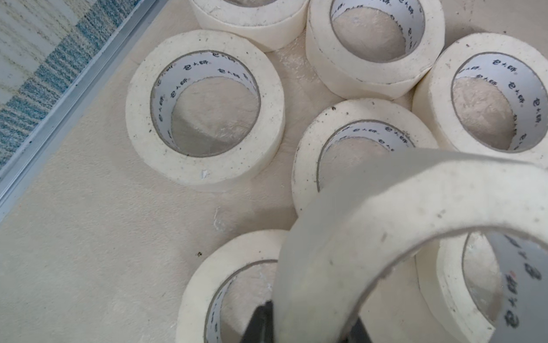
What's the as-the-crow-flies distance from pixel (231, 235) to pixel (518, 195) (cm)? 19.9
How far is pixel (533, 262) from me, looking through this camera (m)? 0.083
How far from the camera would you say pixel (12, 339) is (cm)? 23.5
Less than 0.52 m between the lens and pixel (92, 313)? yep
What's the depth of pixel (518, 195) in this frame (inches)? 2.7
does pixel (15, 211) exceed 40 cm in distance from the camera nope
